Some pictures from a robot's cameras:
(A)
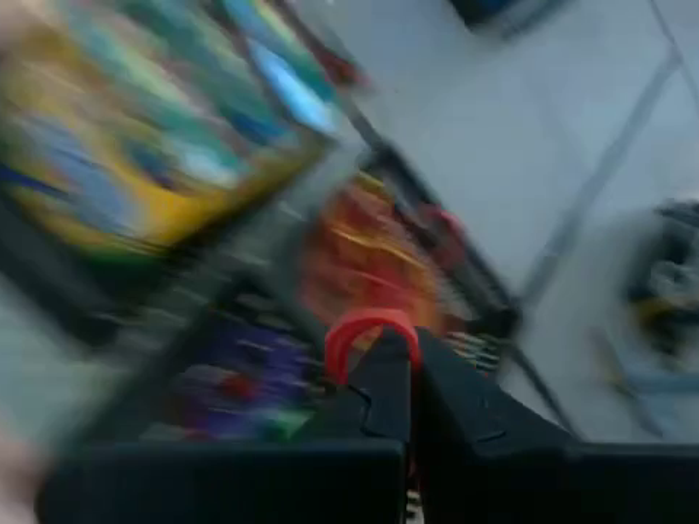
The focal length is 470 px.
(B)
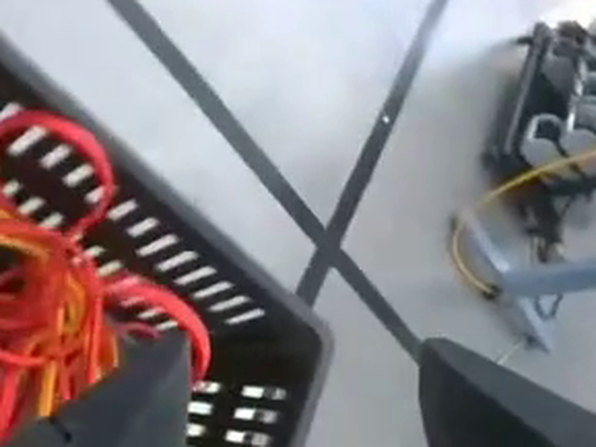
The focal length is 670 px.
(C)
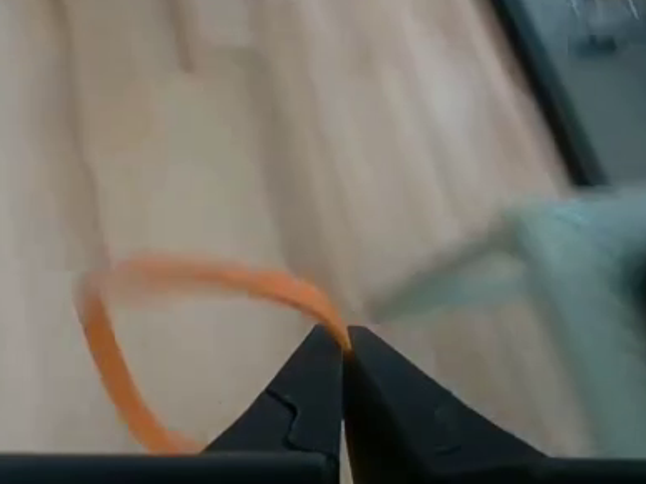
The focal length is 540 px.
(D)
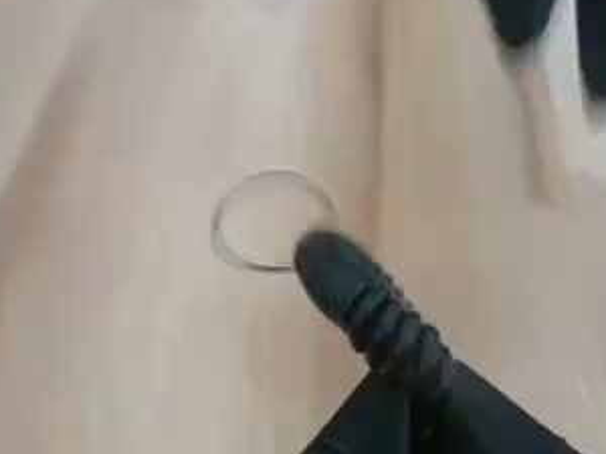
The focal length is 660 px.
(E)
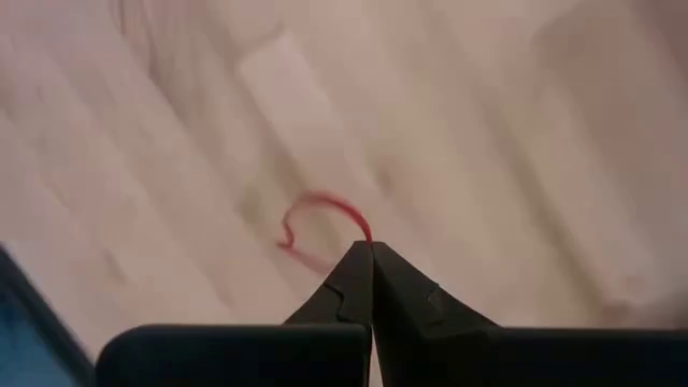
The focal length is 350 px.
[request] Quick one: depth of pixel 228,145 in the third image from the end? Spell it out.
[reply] thirty-seven centimetres
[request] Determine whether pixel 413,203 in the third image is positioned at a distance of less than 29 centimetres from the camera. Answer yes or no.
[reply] no
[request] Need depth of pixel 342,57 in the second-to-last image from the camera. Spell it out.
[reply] thirty-three centimetres
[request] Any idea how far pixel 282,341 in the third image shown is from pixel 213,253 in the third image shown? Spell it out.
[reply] seven centimetres
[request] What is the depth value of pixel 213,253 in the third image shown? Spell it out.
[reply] thirty-three centimetres
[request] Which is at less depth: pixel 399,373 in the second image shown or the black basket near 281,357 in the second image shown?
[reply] the black basket near 281,357 in the second image shown
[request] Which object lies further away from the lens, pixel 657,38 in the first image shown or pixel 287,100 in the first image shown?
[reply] pixel 657,38 in the first image shown
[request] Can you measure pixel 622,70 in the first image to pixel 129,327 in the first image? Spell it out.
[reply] three hundred sixty-eight centimetres
